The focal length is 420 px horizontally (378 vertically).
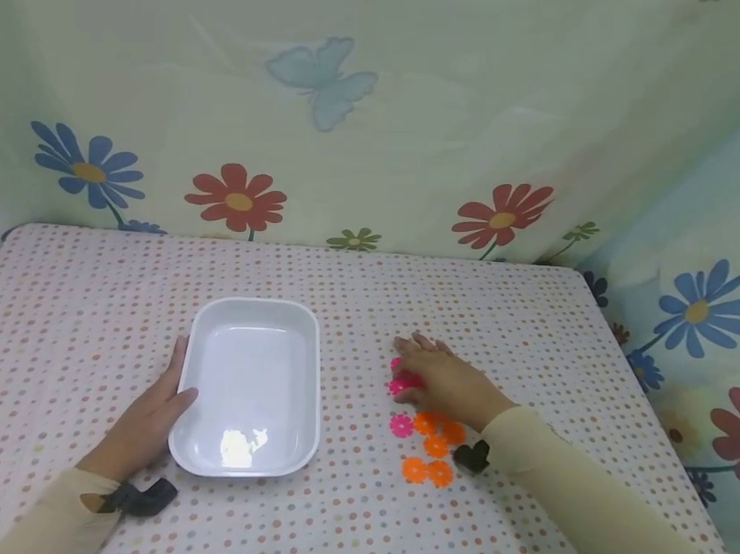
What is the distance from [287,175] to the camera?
593mm

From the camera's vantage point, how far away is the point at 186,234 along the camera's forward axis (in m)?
0.701

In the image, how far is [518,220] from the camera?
2.370ft

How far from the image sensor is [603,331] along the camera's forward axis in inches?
29.92

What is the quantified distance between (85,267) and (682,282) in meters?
0.954

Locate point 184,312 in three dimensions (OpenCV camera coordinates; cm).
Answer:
(-27.8, 5.9, 61.0)

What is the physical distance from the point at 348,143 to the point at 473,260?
0.372 meters

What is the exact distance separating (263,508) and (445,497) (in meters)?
0.219

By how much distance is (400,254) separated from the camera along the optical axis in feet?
2.568

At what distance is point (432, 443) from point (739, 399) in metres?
0.443

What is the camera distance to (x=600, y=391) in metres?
0.674

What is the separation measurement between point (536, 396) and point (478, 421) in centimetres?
18.8

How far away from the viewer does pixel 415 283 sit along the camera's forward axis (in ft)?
2.435

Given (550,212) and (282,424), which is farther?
(550,212)

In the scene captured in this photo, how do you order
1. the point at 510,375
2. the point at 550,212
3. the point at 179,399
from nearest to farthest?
the point at 179,399 < the point at 510,375 < the point at 550,212

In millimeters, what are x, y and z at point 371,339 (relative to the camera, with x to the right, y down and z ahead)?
(1, 107, 650)

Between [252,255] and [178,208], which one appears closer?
[178,208]

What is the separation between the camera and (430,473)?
535 millimetres

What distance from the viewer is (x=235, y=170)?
1.910 ft

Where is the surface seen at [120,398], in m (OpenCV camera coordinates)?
(-0.316, 0.172, 0.510)

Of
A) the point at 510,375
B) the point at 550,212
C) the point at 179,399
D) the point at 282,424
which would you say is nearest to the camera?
the point at 179,399

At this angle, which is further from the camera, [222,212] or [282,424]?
[222,212]

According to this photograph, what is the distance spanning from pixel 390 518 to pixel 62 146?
66.5 centimetres
